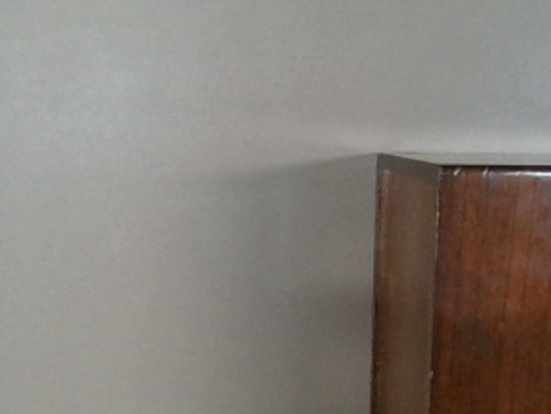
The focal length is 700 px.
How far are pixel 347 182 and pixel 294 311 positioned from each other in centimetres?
11.8

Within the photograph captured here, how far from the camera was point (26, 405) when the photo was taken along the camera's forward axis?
606 millimetres

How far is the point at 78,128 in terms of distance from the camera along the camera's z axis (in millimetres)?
585

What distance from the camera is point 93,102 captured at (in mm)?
583

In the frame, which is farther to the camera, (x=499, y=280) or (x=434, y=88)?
(x=434, y=88)

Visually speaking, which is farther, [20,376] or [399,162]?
[20,376]

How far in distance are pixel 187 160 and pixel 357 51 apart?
166 mm

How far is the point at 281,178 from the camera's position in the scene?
0.589m

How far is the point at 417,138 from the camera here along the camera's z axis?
23.08 inches

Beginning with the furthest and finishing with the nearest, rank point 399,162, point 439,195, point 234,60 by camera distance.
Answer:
point 234,60, point 399,162, point 439,195

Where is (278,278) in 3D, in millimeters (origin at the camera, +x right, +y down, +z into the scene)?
(2, 61, 596)

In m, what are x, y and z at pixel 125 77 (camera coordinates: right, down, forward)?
(-0.123, -0.106, 0.581)

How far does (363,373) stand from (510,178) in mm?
282

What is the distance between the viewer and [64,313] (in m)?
0.599

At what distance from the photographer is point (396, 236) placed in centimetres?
50.0

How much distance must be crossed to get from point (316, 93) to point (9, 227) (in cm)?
28.1

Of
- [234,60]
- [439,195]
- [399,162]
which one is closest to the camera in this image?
[439,195]

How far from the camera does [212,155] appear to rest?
58.7cm

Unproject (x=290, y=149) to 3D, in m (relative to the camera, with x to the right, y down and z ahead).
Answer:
(0.013, -0.047, 0.587)

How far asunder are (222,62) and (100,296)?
0.729 ft

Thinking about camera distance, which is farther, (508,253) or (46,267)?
(46,267)

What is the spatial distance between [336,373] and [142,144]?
255mm

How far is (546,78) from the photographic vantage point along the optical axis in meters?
0.582
